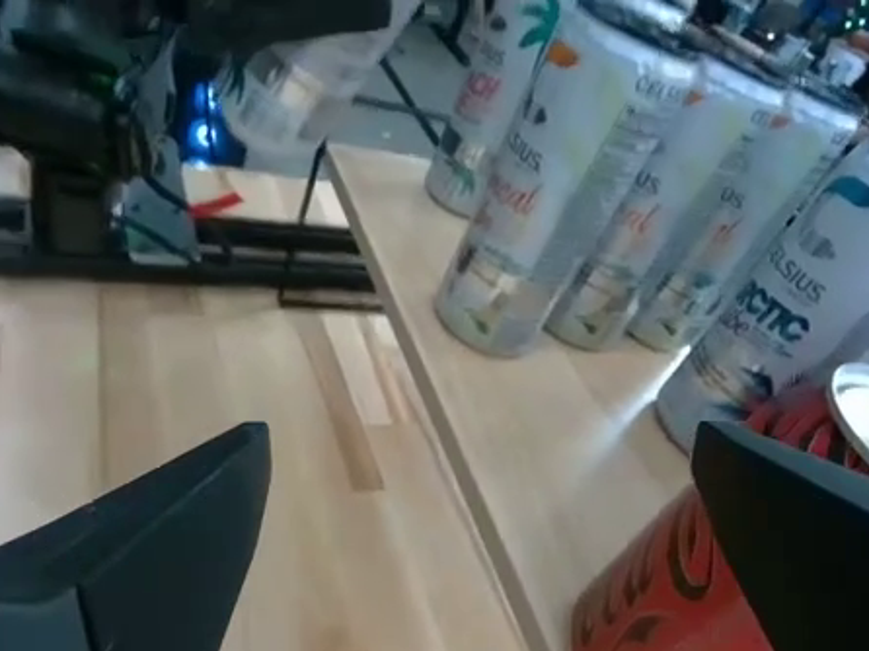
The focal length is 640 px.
forward gap from the jaw tips along the approach axis to the can at [733, 110] ... 18 centimetres
the canned beverage at [610, 88] side relative to gripper (left/right) ... right
horizontal and vertical gripper correction for the can at [733, 110] ... right: 11 centimetres; up: 5 centimetres
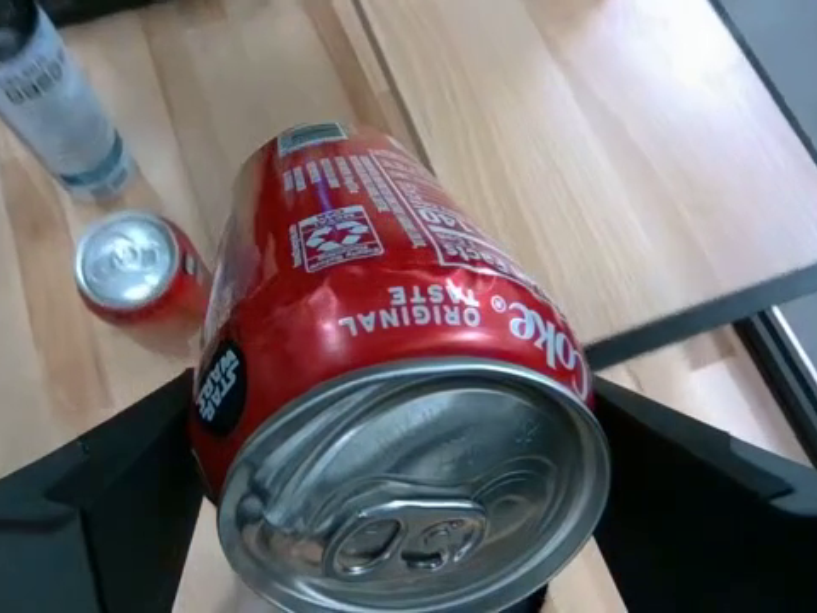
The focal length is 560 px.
forward gap from the jaw tips along the approach axis to the red cola can at [138, 269] ... 18 centimetres
the Arctic Vibe can at [2, 45] side relative to gripper (left/right) ... left
